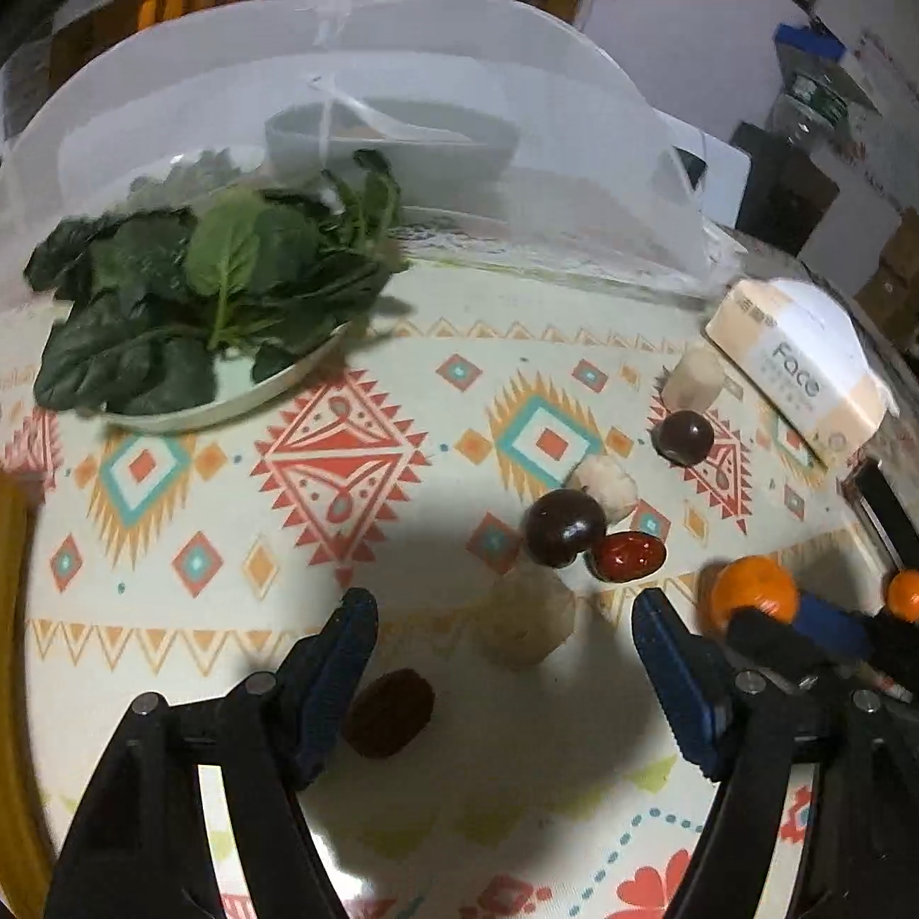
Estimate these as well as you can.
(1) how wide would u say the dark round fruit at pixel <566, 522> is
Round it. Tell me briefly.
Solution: I'd estimate 3 centimeters.
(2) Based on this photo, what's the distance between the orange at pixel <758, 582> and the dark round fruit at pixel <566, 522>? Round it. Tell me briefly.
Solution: That's roughly 8 centimeters.
